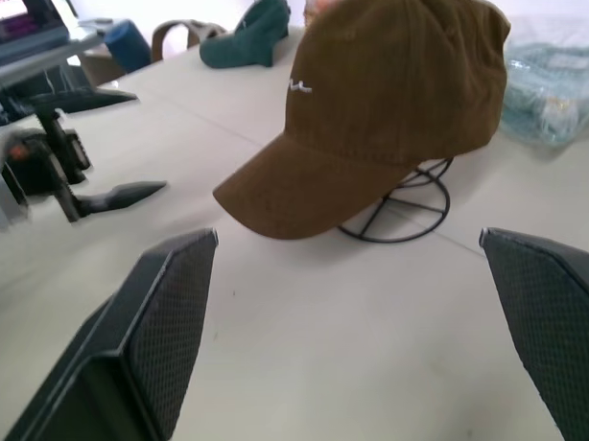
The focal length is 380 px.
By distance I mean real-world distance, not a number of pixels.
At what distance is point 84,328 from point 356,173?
268 millimetres

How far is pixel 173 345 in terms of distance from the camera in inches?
2.79

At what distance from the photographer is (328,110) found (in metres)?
0.308

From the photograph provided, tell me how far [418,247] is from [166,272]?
312 millimetres

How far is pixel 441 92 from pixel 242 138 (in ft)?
1.056

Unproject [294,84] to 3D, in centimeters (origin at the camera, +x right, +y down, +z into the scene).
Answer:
(0.0, -11.5, 32.0)

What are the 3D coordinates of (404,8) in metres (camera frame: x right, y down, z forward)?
(0.082, -0.158, 0.279)

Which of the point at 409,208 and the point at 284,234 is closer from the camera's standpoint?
the point at 284,234

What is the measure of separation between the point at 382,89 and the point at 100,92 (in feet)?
0.870

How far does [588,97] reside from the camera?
41.4 centimetres

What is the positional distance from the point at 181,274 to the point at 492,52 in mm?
339

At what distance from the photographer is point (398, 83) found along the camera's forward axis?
28.8 centimetres

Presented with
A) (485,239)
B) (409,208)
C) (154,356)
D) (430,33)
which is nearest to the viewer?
(154,356)

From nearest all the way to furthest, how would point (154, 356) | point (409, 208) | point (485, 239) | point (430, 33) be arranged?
point (154, 356) < point (485, 239) < point (430, 33) < point (409, 208)

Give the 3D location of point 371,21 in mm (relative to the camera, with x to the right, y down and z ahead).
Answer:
(58, -151, 285)

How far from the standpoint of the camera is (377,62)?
287 mm

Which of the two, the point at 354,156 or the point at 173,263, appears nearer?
the point at 173,263

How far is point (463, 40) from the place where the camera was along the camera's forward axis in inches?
11.53

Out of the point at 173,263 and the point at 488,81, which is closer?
the point at 173,263

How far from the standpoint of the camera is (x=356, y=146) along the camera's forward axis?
0.307 metres

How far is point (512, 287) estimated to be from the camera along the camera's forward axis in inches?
3.50

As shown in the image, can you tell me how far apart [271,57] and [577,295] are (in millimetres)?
793

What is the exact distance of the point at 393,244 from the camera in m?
0.356
